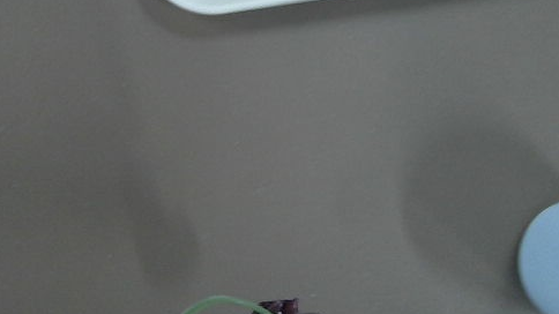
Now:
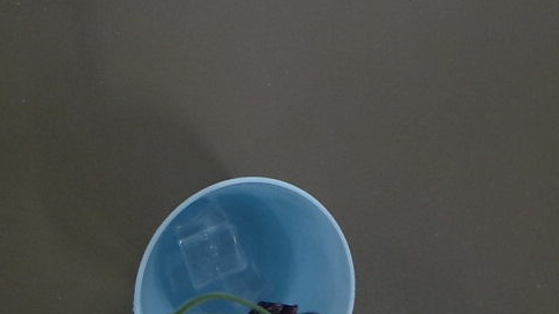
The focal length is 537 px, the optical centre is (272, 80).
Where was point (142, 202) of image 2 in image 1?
[497, 213]
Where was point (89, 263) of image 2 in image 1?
[462, 276]
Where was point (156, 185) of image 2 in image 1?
[506, 195]
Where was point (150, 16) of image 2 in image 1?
[469, 31]
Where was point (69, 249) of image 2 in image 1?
[442, 265]
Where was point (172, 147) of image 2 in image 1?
[513, 156]
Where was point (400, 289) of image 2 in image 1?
out of view
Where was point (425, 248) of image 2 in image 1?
out of view
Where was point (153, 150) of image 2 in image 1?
[496, 162]
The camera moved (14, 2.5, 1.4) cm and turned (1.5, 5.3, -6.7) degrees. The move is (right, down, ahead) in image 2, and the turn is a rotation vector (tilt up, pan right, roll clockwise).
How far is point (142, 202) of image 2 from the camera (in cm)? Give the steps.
Same point in image 1: (497, 213)
Lens distortion: small
Without the rotation = (497, 213) rotated by (-1.5, -5.3, 6.7) degrees = (425, 245)
Parallax in x = 425 - 142 = 283 px
Pixels from centre = 425 - 272 = 153 px
Depth = (focal length * move right - pixels from centre * move ahead) / parallax = (537 * 14 - 153 * 1.4) / 283 = (7518 - 214.2) / 283 = 7303.8 / 283 = 25.8 cm
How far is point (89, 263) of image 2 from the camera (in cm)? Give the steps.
Same point in image 1: (462, 276)
Lens distortion: small
Without the rotation = (462, 276) rotated by (-1.5, -5.3, 6.7) degrees = (385, 304)
Parallax in x = 385 - 89 = 296 px
Pixels from centre = 385 - 272 = 113 px
Depth = (focal length * move right - pixels from centre * move ahead) / parallax = (537 * 14 - 113 * 1.4) / 296 = (7518 - 158.2) / 296 = 7359.8 / 296 = 24.9 cm
